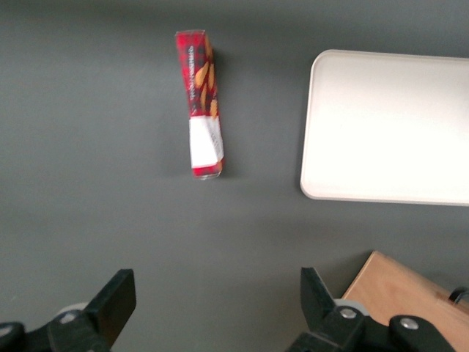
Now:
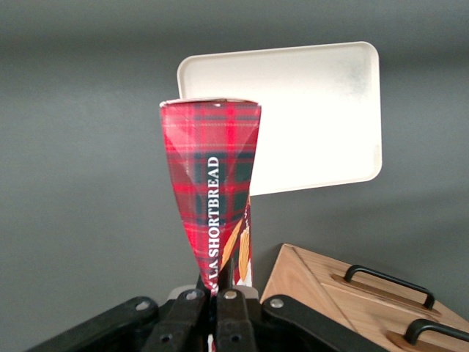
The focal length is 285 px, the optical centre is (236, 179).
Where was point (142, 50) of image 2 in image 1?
[281, 36]
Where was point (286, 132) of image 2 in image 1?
[403, 142]
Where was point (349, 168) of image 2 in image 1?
[455, 188]
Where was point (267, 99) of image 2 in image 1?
[392, 106]
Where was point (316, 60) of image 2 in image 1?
[452, 74]
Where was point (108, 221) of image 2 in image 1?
[210, 200]
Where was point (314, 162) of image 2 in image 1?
[423, 177]
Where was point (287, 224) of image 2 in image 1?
[381, 233]
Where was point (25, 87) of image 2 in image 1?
[160, 55]
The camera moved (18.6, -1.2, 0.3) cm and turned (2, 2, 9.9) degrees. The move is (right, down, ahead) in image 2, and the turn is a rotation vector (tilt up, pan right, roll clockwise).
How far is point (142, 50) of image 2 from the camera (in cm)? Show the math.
Same point in image 1: (281, 36)
Lens distortion: small
With the camera's turn undone = (281, 36) rotated by (-2, -2, -9.9) degrees = (246, 44)
Parallax in x = 246 − 142 = 104 px
Pixels from centre = 246 − 236 = 10 px
Depth = (focal length × move right − pixels from centre × move ahead) ÷ parallax = (285 × 18.6 − 10 × 0.3) ÷ 104 = (5301 − 3) ÷ 104 = 5298 ÷ 104 = 50.9 cm
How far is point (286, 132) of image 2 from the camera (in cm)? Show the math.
Same point in image 1: (403, 142)
Lens distortion: small
With the camera's turn undone = (403, 142) rotated by (-2, -2, -9.9) degrees = (381, 126)
Parallax in x = 381 − 286 = 95 px
Pixels from centre = 381 − 236 = 145 px
Depth = (focal length × move right − pixels from centre × move ahead) ÷ parallax = (285 × 18.6 − 145 × 0.3) ÷ 95 = (5301 − 43.5) ÷ 95 = 5257.5 ÷ 95 = 55.3 cm
